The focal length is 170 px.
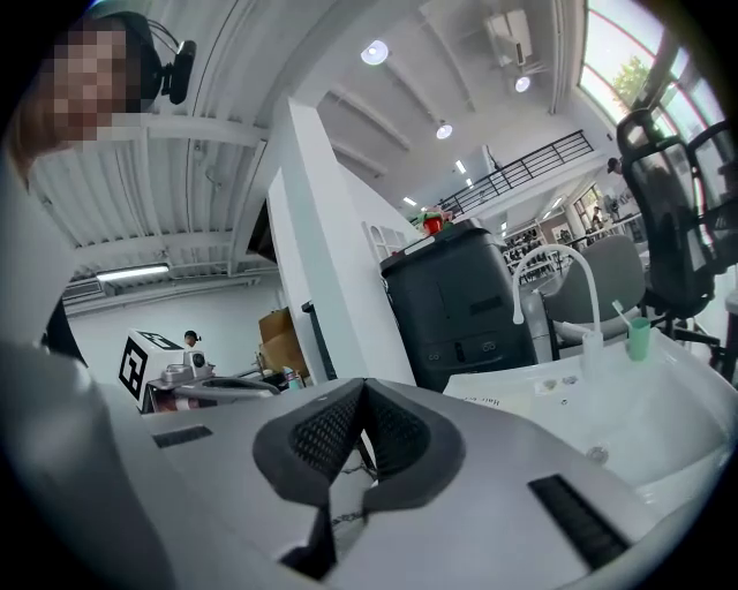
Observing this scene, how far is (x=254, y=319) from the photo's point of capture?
359.1 cm

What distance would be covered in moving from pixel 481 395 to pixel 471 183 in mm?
7006

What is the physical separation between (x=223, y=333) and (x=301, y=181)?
151.78 inches

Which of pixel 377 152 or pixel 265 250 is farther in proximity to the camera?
pixel 377 152

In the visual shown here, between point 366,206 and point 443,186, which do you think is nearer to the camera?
point 366,206

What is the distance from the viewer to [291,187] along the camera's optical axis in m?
0.769

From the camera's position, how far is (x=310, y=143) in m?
0.759

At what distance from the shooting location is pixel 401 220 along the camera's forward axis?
351.7 centimetres

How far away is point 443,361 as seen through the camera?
693 millimetres

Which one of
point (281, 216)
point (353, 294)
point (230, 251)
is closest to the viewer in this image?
point (353, 294)

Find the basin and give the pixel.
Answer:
(600, 426)

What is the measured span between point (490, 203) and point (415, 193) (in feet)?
8.919

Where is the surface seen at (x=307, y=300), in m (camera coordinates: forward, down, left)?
(1.581, 0.073, 0.560)

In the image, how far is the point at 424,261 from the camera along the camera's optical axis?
70.8 centimetres

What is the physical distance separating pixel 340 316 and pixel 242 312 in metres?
3.941

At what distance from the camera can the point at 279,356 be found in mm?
1466

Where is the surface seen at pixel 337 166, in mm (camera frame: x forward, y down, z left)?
(851, -711, 168)

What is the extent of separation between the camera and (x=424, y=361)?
0.750 metres
